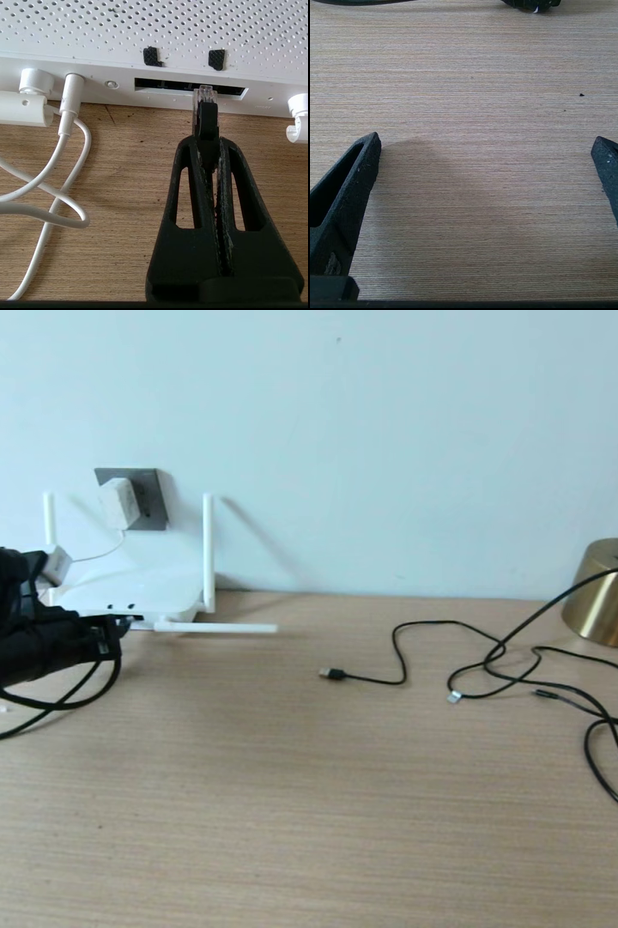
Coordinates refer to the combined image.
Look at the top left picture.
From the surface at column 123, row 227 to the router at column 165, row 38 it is 0.088 meters.
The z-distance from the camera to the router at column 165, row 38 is 0.127 meters.
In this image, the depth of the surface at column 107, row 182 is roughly 0.138 meters.
